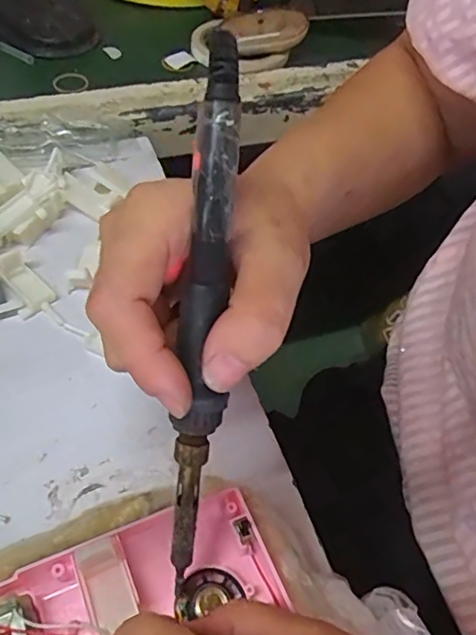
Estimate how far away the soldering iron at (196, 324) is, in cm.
19.2
